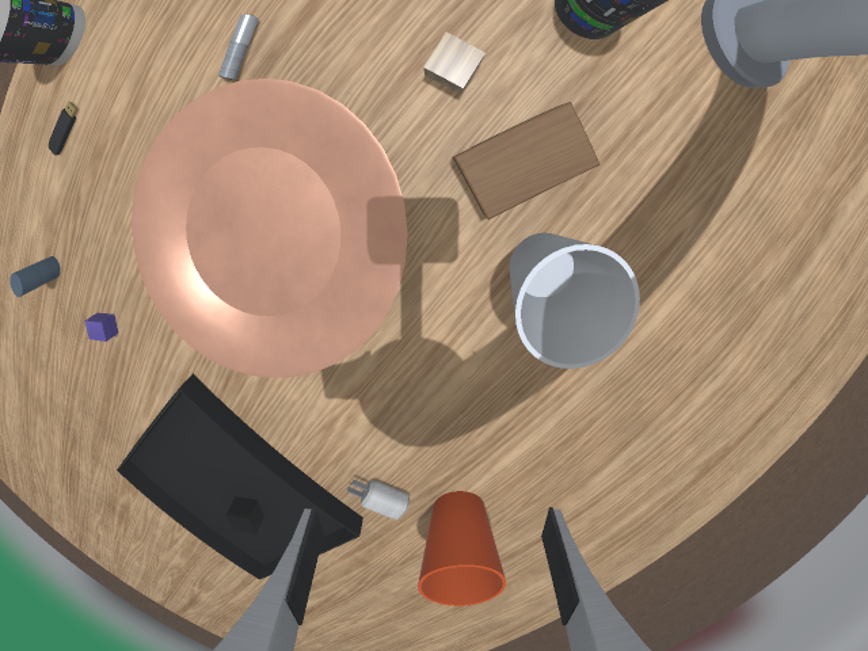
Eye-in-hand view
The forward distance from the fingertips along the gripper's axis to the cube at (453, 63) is 174 mm.
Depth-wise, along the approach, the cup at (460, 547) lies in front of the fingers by 131 mm.
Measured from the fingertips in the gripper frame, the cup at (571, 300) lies 100 mm to the right, 15 mm up and 181 mm forward.
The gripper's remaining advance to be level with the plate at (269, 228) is 201 mm.
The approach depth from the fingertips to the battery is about 190 mm.
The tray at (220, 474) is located 369 mm from the end effector's fingertips.
